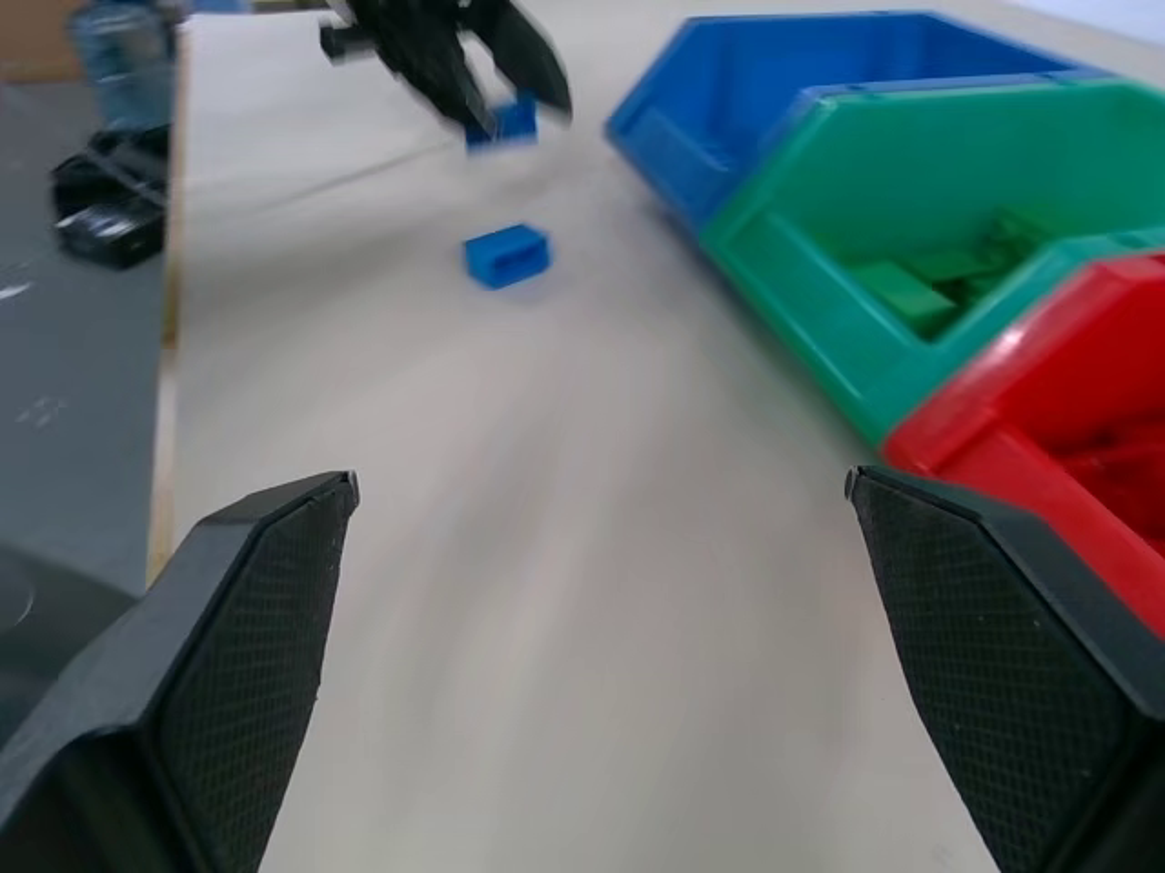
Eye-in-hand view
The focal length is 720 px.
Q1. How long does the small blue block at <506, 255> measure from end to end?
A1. 34 millimetres.

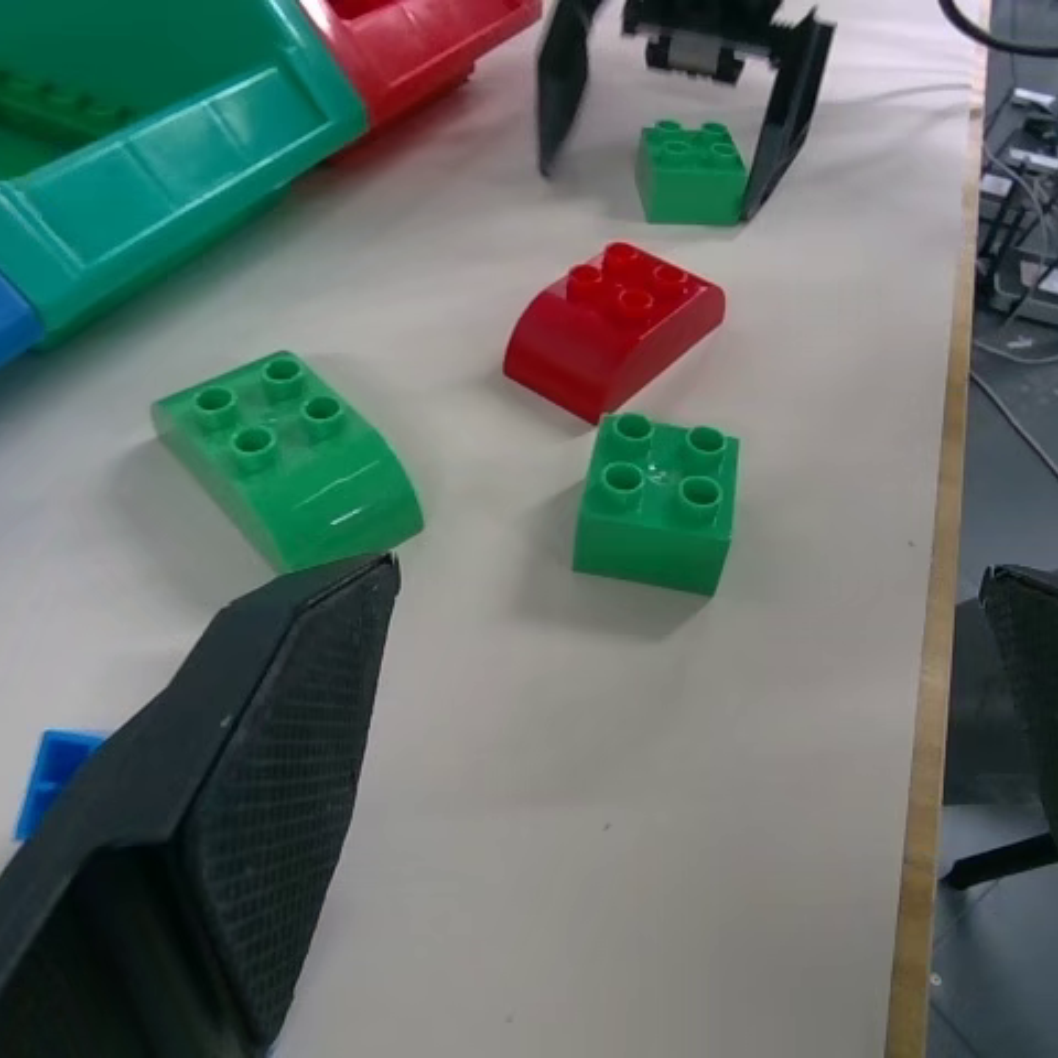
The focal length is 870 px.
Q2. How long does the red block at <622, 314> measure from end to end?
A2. 50 millimetres.

